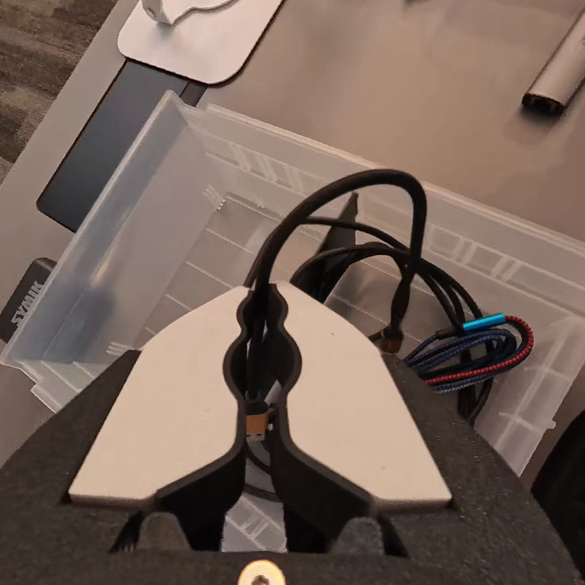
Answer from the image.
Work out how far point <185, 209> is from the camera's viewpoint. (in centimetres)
About 32.0 cm
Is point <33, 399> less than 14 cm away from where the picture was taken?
No
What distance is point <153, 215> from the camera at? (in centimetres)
About 29.3 cm
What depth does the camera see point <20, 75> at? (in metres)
About 1.589 m
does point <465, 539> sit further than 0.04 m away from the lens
Yes
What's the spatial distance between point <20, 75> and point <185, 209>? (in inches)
About 72.6 in
